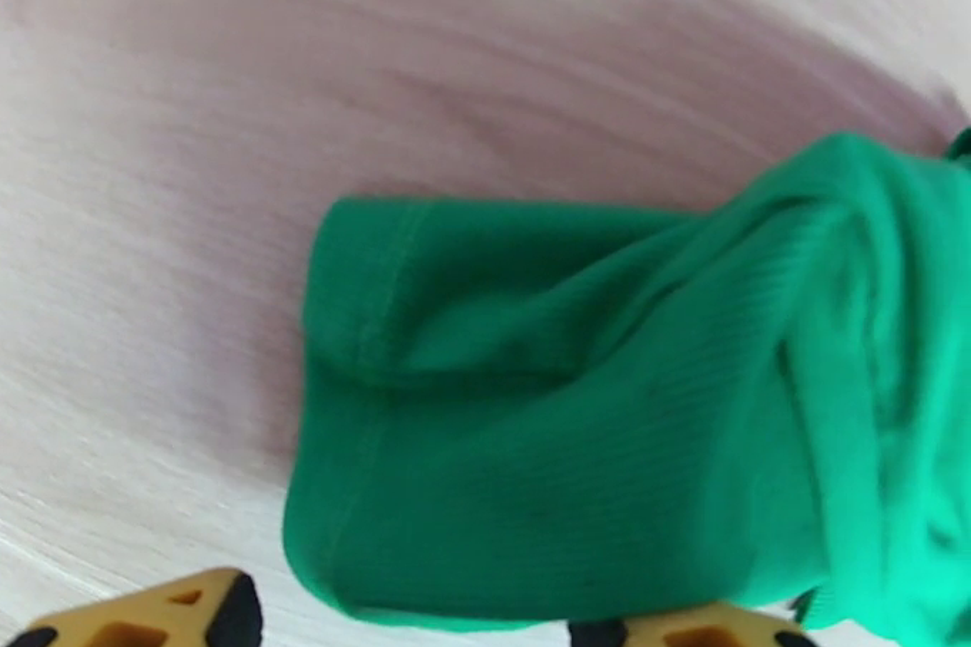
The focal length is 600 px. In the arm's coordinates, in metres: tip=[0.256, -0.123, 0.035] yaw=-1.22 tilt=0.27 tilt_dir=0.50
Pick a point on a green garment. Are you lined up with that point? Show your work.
Green garment: pixel (581, 412)
Going straight down, the gripper lands at: (422, 598)
Error right in the image ≈ 0.022 m
Error up in the image ≈ 0.034 m
Image right, in the arm's axes = (cos(yaw), sin(yaw)) = (cos(-1.22), sin(-1.22)) = (0.344, -0.939)
Image up, in the arm's axes = (-sin(yaw), cos(yaw)) = (0.939, 0.344)
Move = error right × image right + error up × image up = 0.022 × (0.344, -0.939) + 0.034 × (0.939, 0.344) = (0.039, -0.009) m
Goal = tip + move = (0.256, -0.123) + (0.039, -0.009) = (0.295, -0.132) m
Distance to move = √(0.039² + (-0.009)²) = 0.040 m
Lined up (within 0.02 m)? 0.040 ≥ 0.02, so no
